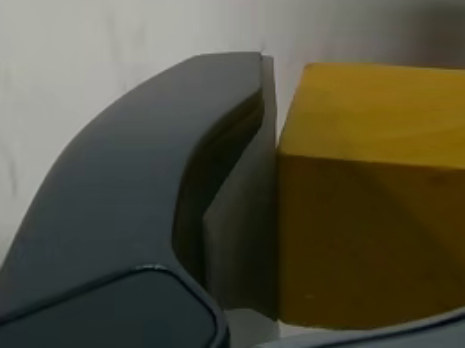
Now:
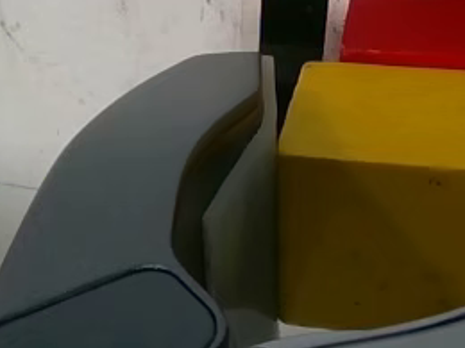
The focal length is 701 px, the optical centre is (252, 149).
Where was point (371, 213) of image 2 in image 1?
moved
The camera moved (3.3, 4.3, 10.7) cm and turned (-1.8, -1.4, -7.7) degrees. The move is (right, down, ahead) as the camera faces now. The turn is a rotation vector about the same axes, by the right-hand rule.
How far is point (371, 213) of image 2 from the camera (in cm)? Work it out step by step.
Match in image 1: it moved, so can't triangulate
Depth: about 11.4 cm
